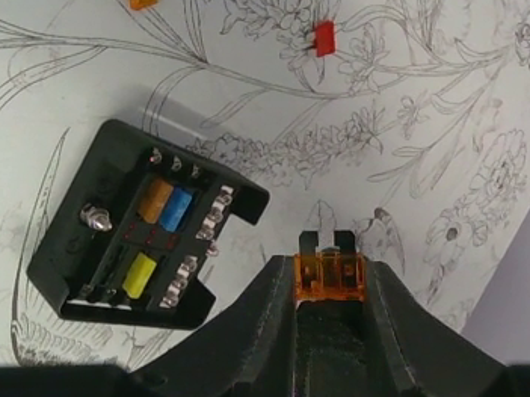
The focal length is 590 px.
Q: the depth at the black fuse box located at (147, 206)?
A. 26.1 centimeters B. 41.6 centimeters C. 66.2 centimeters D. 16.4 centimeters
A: A
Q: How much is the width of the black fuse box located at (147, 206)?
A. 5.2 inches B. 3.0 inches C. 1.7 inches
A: B
